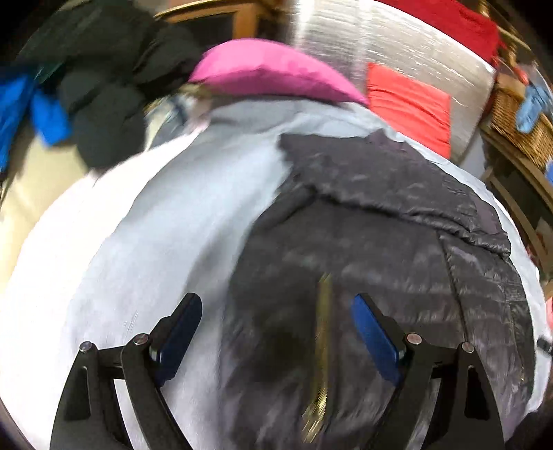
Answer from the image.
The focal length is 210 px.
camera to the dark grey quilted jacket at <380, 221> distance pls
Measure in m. 0.232 meters
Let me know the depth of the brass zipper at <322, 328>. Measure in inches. 5.7 inches
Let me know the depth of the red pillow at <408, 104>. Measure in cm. 59.3 centimeters
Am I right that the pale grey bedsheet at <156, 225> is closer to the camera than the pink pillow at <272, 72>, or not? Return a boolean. true
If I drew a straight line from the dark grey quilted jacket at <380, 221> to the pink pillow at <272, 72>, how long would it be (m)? 0.348 meters
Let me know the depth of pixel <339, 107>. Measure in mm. 457 millimeters
